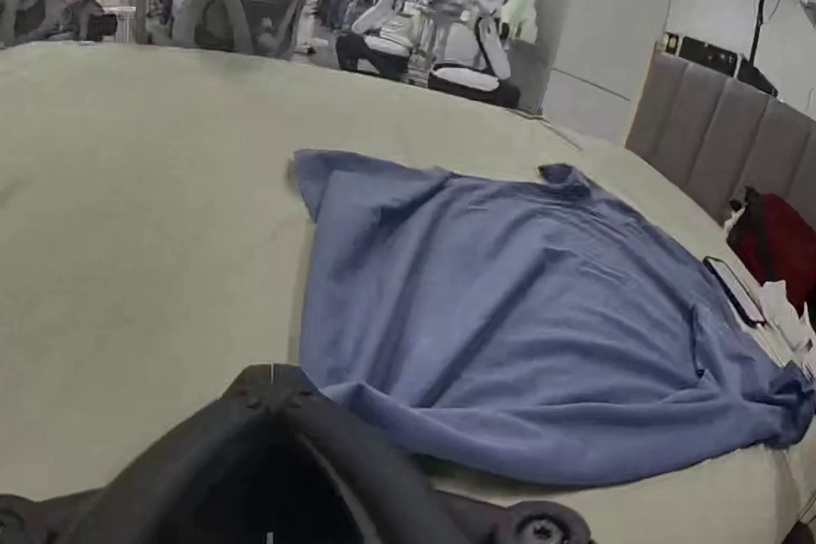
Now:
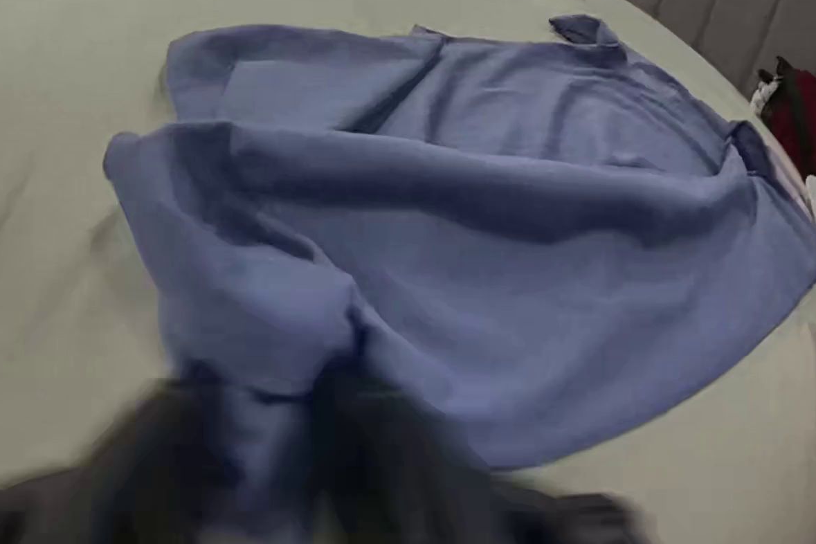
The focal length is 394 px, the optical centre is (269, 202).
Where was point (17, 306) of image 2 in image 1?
[222, 255]
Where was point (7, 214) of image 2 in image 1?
[205, 216]
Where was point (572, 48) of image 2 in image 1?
[544, 186]
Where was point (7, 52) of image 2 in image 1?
[167, 125]
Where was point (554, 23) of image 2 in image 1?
[540, 168]
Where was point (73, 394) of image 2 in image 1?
[257, 290]
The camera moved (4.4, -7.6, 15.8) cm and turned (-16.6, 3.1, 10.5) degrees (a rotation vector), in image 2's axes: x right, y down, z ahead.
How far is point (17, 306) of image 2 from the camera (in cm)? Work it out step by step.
In image 1: (222, 255)
Lens distortion: too large to triangulate
Depth by eye ≈ 12.4 cm
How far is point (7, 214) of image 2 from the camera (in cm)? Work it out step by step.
In image 1: (205, 216)
Lens distortion: too large to triangulate
Depth by eye ≈ 15.5 cm
